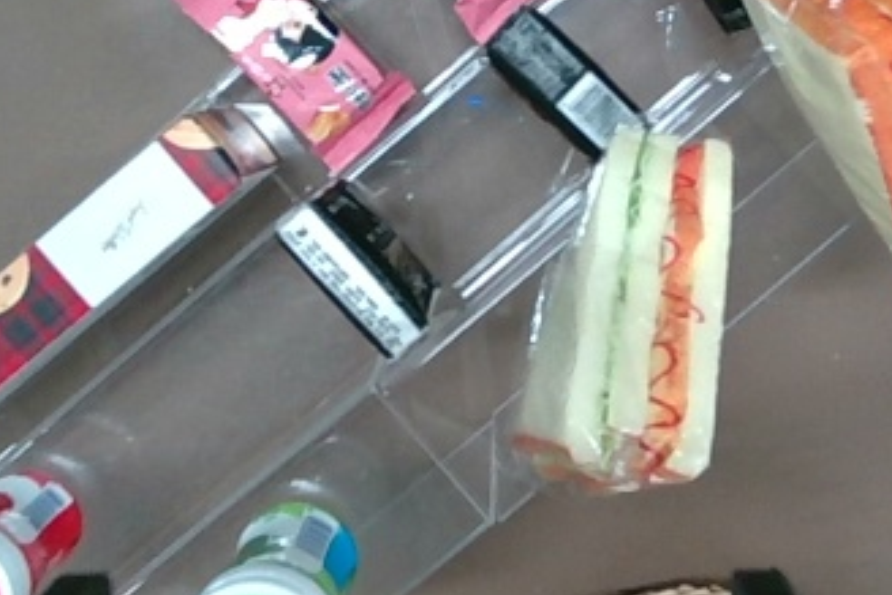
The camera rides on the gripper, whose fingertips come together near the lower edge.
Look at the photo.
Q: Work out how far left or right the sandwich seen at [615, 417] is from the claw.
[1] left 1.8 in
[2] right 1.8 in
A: [2] right 1.8 in
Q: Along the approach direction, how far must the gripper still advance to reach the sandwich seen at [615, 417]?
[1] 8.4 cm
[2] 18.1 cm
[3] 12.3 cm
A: [2] 18.1 cm
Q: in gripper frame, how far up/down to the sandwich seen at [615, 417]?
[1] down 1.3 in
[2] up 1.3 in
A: [1] down 1.3 in
